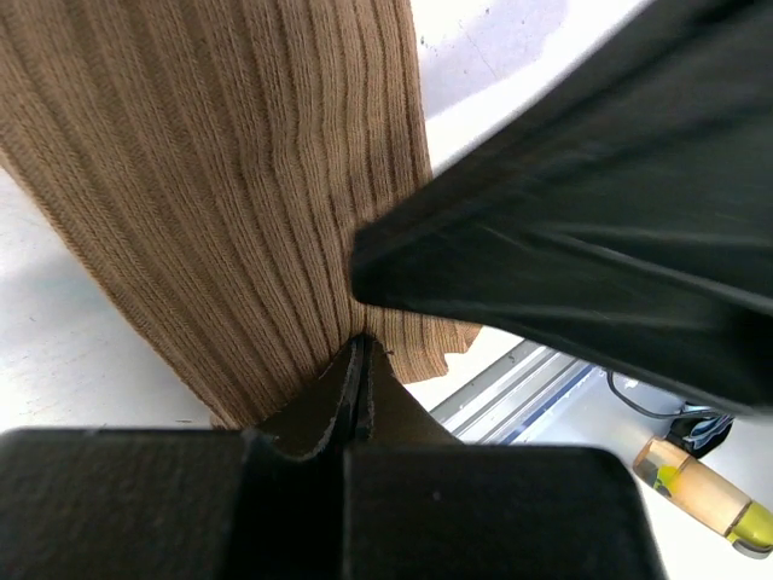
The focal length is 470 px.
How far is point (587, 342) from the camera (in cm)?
8.7
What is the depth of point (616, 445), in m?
0.55
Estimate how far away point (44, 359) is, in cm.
9.9
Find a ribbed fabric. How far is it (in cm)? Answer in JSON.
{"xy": [231, 181], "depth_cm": 9.8}
